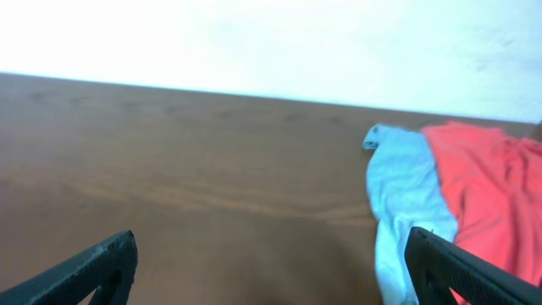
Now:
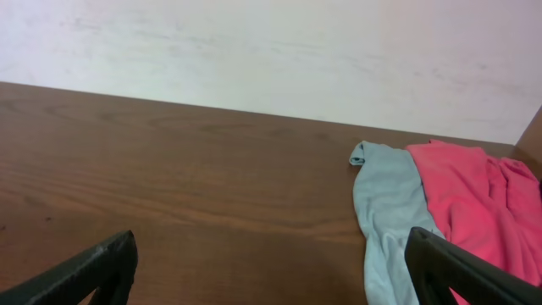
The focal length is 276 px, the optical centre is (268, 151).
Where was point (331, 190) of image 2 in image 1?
[344, 174]
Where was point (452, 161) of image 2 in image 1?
[468, 143]
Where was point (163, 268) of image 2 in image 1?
[187, 249]
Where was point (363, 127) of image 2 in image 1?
[378, 109]
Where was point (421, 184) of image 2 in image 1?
[435, 167]
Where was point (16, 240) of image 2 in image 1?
[57, 225]
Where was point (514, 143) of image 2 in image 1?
[538, 122]
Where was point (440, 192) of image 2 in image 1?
[454, 175]
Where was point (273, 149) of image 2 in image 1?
[286, 134]
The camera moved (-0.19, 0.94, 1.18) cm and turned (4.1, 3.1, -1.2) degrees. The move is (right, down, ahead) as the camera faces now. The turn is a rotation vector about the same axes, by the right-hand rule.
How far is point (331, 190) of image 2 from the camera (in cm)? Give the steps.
Match in image 1: (344, 174)
Lens distortion: small
Without the rotation = (344, 174) rotated by (-4.1, -3.1, 1.2) degrees = (328, 195)
Disparity in y = 195 − 190 = 5 px, too small to triangulate
Estimated depth ≈ 40.1 cm
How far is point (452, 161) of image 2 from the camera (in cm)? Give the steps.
Match in image 1: (468, 143)
Lens distortion: small
Without the rotation = (468, 143) rotated by (-4.1, -3.1, 1.2) degrees = (446, 167)
Disparity in x = 446 − 452 = -6 px, too small to triangulate
Estimated depth ≈ 43.6 cm
